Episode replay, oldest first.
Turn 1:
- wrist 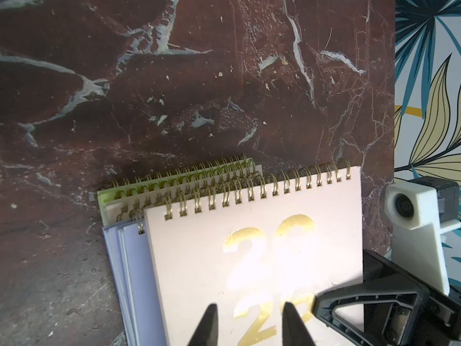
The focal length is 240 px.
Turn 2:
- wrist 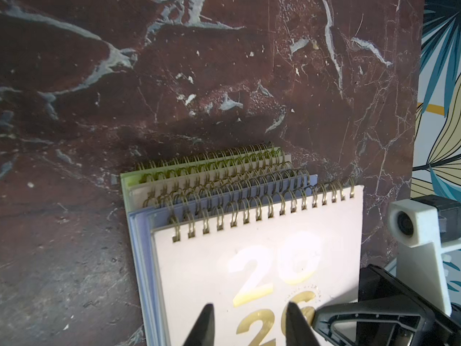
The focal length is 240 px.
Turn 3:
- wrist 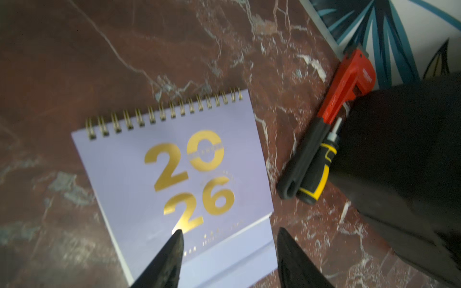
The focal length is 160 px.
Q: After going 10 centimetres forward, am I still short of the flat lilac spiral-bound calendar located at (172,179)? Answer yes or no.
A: No
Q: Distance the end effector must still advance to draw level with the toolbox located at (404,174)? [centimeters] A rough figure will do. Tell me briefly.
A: 6 centimetres.
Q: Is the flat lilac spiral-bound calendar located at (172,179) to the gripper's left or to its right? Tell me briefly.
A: Confirmed: left.
